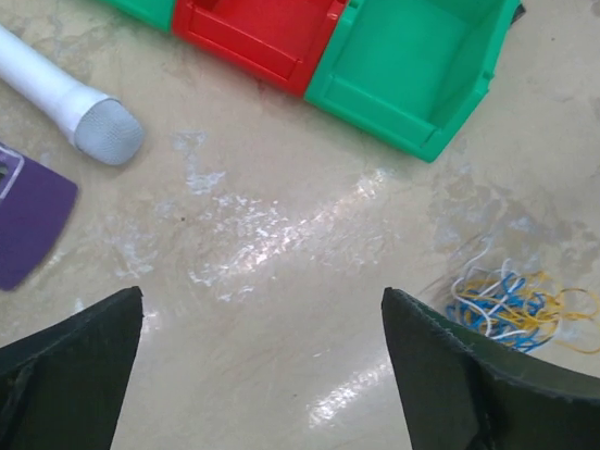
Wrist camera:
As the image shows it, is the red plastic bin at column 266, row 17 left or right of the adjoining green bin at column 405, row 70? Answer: left
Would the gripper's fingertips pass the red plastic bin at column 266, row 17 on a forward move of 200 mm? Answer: no
